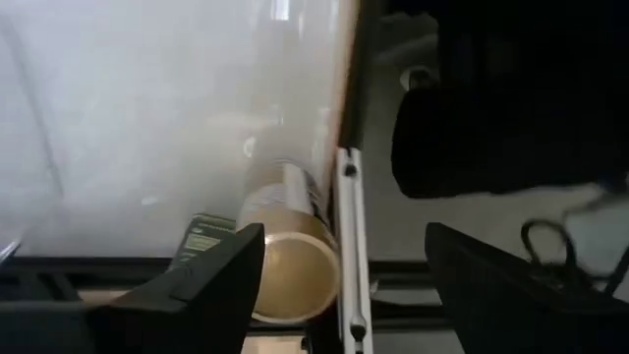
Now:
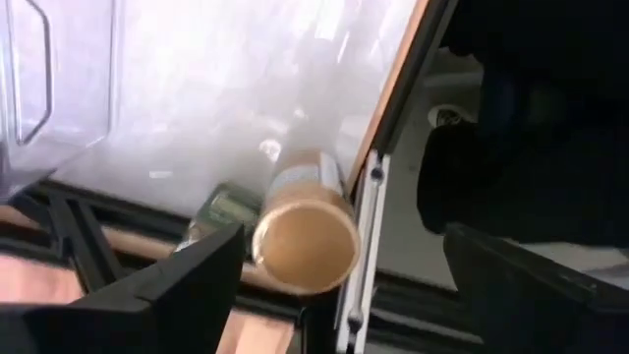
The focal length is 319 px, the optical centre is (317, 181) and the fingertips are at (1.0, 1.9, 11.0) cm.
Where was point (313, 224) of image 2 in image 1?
[289, 255]
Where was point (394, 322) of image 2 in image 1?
[407, 305]
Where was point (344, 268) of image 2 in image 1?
[329, 290]
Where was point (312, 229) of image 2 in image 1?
[289, 260]
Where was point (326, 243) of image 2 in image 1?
[306, 270]
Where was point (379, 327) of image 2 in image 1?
[392, 317]
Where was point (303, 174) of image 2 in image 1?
[267, 199]
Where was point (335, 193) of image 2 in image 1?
[306, 214]
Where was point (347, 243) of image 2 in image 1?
[327, 266]
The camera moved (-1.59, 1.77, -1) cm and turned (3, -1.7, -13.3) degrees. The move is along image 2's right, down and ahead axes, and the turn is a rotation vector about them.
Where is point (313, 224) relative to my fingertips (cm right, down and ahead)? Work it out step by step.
In image 1: (289, 255)
Lens distortion: small
Without the rotation = (289, 255) rotated by (-3, 1.7, 13.3) degrees = (280, 265)
Disparity in y = 265 - 224 = 41 px
Pixels from centre = 265 - 181 = 84 px
Depth = (focal length · move down - pixels from centre · move ahead) / disparity = (319 · 1.77 - 84 · (-1)) / 41 = (564.63 - (-84)) / 41 = 648.63 / 41 = 15.8 cm
Right of the camera = (x - centre x) · depth / focal length = (313 - 317) · 15.8 / 319 = -0.2 cm
Down from the camera = (y - centre y) · depth / focal length = (224 - 181) · 15.8 / 319 = 2.1 cm
From the fingertips = (right, down, depth) - fingertips = (-0.2, 2.1, 15.8) - (1.0, 1.9, 11.0) = (-1.2, 0.2, 4.8) cm
Is that point where the fingertips would close? no
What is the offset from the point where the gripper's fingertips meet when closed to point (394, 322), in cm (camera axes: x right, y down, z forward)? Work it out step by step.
In image 1: (407, 305)
Lens distortion: small
Without the rotation = (407, 305) rotated by (-3, 1.7, 13.3) degrees = (385, 345)
Disparity in y = 345 - 322 = 23 px
Pixels from centre = 345 - 181 = 164 px
Depth = (focal length · move down - pixels from centre · move ahead) / disparity = (319 · 1.77 - 164 · (-1)) / 23 = (564.63 - (-164)) / 23 = 728.63 / 23 = 31.7 cm
Right of the camera = (x - centre x) · depth / focal length = (394 - 317) · 31.7 / 319 = 7.7 cm
Down from the camera = (y - centre y) · depth / focal length = (322 - 181) · 31.7 / 319 = 14.0 cm
From the fingertips = (right, down, depth) - fingertips = (7.7, 14.0, 31.7) - (1.0, 1.9, 11.0) = (6.7, 12.1, 20.7) cm
Is that point where the fingertips would close? no
